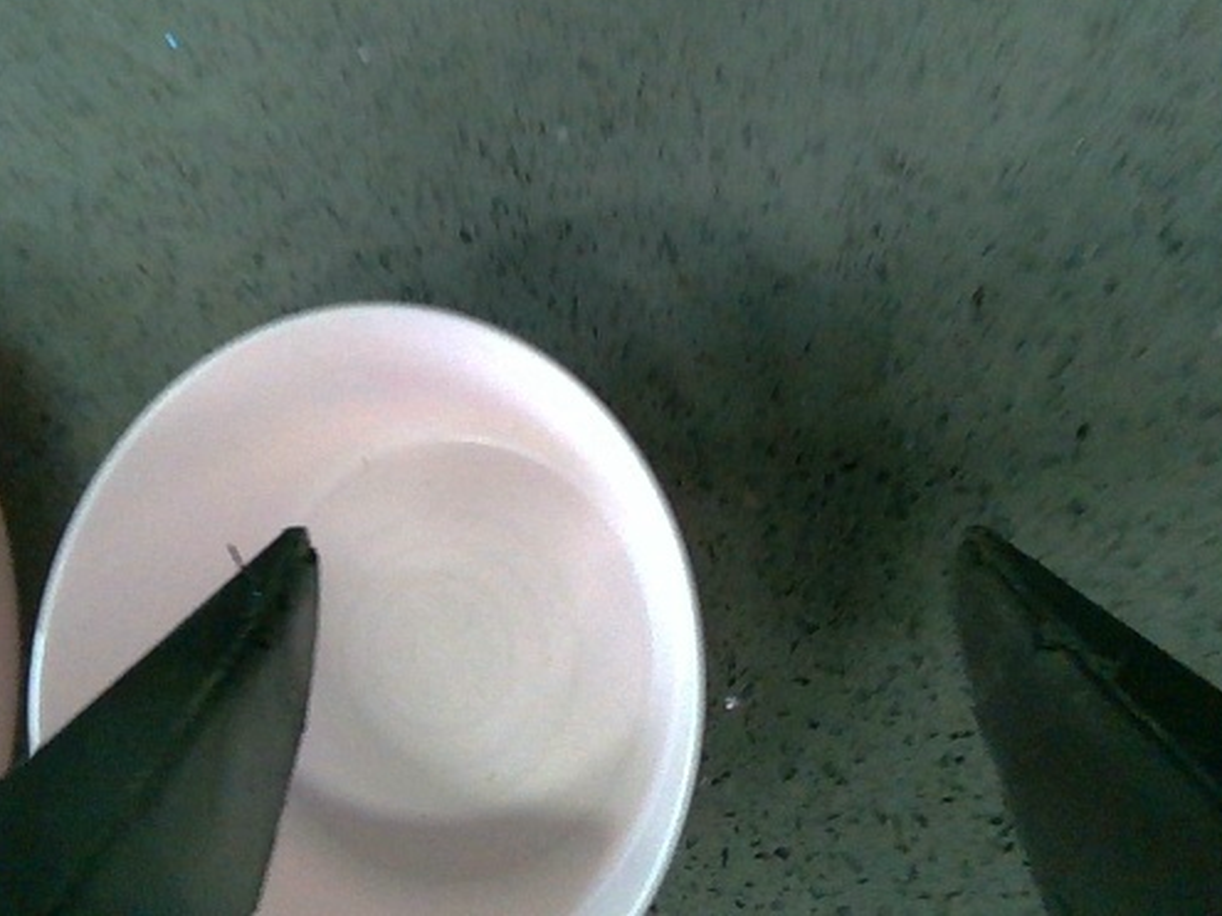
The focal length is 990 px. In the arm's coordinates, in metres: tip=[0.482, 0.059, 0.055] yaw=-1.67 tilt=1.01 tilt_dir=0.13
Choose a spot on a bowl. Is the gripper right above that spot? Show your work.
Bowl: pixel (502, 744)
Going straight down, the gripper lands at: (752, 665)
Offset right in the image ≈ -0.048 m
Offset up in the image ≈ -0.014 m
Image right, in the arm's axes = (cos(yaw), sin(yaw)) = (cos(-1.67), sin(-1.67)) = (-0.099, -0.995)
Image up, in the arm's axes = (-sin(yaw), cos(yaw)) = (0.995, -0.099)
Move = offset right × image right + offset up × image up = -0.048 × (-0.099, -0.995) + (-0.014) × (0.995, -0.099) = (-0.009, 0.049) m
Target = tip + move = (0.482, 0.059) + (-0.009, 0.049) = (0.473, 0.108) m
Length of the move = √((-0.009)² + 0.049²) = 0.050 m
Lined up (within 0.02 m)? 0.050 ≥ 0.02, so no
